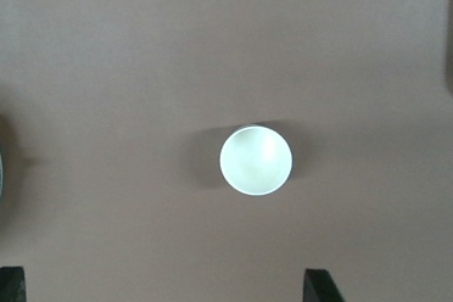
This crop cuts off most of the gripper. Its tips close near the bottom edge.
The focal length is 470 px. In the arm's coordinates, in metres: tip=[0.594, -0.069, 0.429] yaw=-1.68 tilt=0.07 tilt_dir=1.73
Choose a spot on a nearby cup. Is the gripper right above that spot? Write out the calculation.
Nearby cup: at (257, 161)
Spot straight below the gripper: (208, 128)
Error right in the image ≈ 0.061 m
Error up in the image ≈ -0.039 m
Image right, in the arm's axes = (cos(yaw), sin(yaw)) = (cos(-1.68), sin(-1.68)) = (-0.109, -0.994)
Image up, in the arm's axes = (-sin(yaw), cos(yaw)) = (0.994, -0.109)
Move = error right * image right + error up * image up = 0.061 * (-0.109, -0.994) + (-0.039) * (0.994, -0.109) = (-0.045, -0.056) m
New position = tip + move = (0.594, -0.069) + (-0.045, -0.056) = (0.549, -0.125) m
Length of the move = sqrt((-0.045)^2 + (-0.056)^2) = 0.072 m
Lined up (within 0.02 m)? 0.072 >= 0.02, so no
